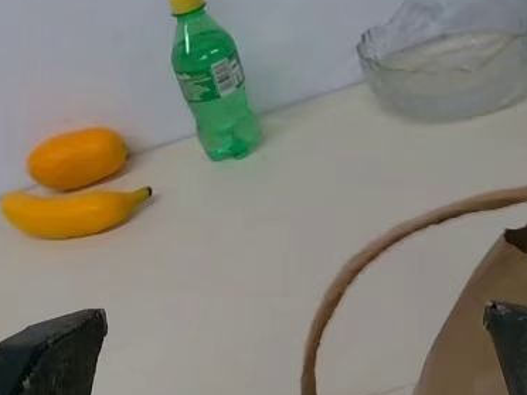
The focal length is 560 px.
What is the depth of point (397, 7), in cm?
57.3
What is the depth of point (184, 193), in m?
0.55
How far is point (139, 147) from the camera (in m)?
0.64
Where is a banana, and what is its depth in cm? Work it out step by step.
Position in the image: (82, 214)
Opposite edges: (76, 194), (77, 235)
Apparent size = √((77 − 76)² + (235 − 194)²) = 41 px
Physical size ≈ 3.9 cm
Depth = focal length × physical size ÷ apparent size = 560 × 3.9 ÷ 41 = 53.3 cm
